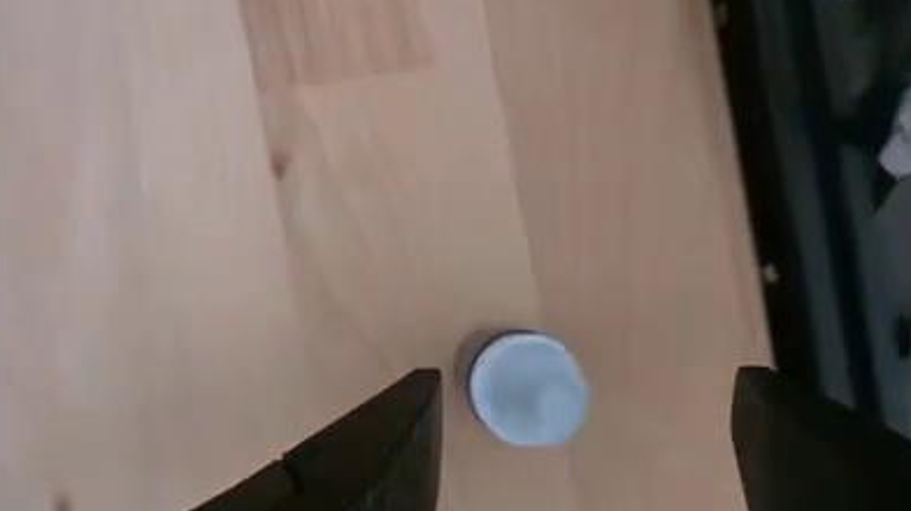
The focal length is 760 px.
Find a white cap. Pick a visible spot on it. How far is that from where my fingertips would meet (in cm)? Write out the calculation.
Where the fingertips would meet: at (567, 404), depth ≈ 11.0 cm
White cap: at (528, 389), depth ≈ 13.8 cm
Ahead = object depth - fingertip depth = 13.8 - 11.0 = 2.8 cm
Right of the fingertips ≈ -0.4 cm
Down from the fingertips ≈ 0.2 cm
Total distance = √(ahead² + right² + down²) = √(2.8² + (-0.4)² + 0.2²) = 2.8 cm
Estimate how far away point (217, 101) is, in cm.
14.1
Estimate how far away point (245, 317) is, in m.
0.14
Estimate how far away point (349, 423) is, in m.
0.08
